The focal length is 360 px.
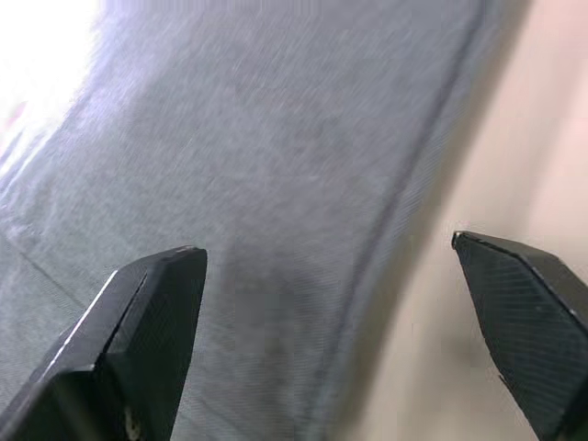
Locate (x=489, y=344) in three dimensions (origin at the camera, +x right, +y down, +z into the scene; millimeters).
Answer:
(45, 29, 82)

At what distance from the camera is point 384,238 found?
0.10m

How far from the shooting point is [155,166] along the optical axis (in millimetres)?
139

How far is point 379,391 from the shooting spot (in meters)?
0.10

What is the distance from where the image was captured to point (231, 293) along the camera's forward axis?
109 mm

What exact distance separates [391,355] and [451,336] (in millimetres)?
17

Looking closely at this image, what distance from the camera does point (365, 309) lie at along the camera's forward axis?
0.10m

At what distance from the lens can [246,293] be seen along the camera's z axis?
0.352 ft

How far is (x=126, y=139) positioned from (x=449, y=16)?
0.424 ft

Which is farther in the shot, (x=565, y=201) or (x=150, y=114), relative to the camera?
(x=150, y=114)

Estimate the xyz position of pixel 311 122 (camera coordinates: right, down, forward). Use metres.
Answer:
(0.006, -0.032, 0.120)

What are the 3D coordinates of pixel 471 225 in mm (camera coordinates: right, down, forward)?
(52, 2, 104)

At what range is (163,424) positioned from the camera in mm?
68

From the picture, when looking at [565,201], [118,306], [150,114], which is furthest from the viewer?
[150,114]

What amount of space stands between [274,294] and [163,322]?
1.63 inches

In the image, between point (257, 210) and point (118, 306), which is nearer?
point (118, 306)

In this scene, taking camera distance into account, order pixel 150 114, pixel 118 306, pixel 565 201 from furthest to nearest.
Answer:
pixel 150 114, pixel 565 201, pixel 118 306

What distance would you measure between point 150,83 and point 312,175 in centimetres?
9.3

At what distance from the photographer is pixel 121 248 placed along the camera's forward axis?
13.0 centimetres

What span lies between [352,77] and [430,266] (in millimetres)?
66

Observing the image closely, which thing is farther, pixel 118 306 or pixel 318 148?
pixel 318 148

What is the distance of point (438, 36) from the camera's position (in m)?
0.11
